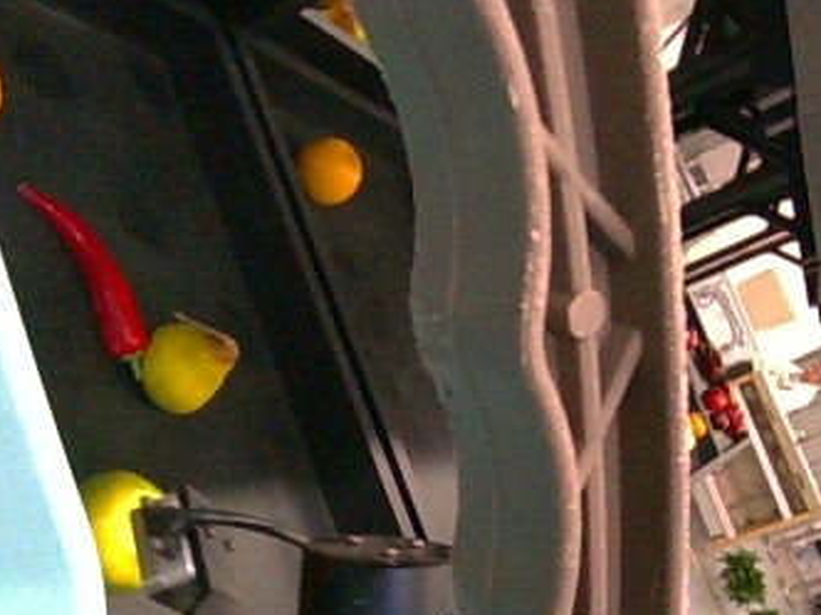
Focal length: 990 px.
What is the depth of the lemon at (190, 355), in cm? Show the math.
Physical span ≈ 7.0 cm
Opposite edges: (168, 408), (204, 324)
Span in the image = √((204 − 168)² + (408 − 324)²) = 91 px
Distance from the camera = focal length × physical span / span in the image = 990 × 7.0 / 91 = 76.2 cm
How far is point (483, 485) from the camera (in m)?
0.071
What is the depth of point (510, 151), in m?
0.066
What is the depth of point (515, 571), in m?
0.071
